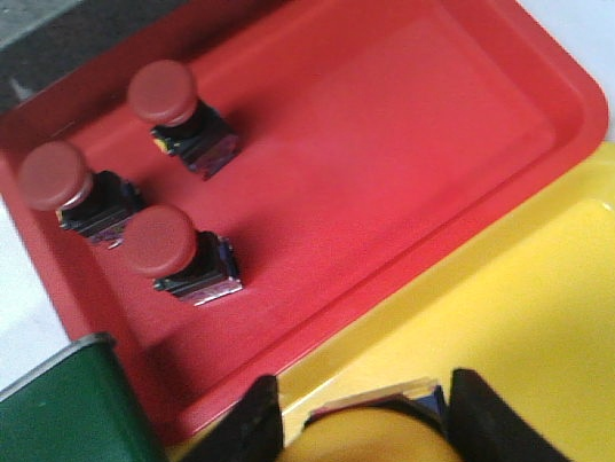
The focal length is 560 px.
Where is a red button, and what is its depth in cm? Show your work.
Pixel: (158, 247)
Endpoints: (125, 258), (192, 225)
Span in pixels = sqrt((192 - 125)^2 + (258 - 225)^2) = 75 px
Actual span: about 3.6 cm
Distance from the camera = focal length * actual span / span in pixels = 560 * 3.6 / 75 = 26.9 cm
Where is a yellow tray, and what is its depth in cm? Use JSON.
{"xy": [589, 304], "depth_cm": 31.9}
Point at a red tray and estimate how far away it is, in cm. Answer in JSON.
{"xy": [401, 123], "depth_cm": 36.8}
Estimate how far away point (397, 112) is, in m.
0.370
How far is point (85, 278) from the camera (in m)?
0.343
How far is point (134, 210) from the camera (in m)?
0.342
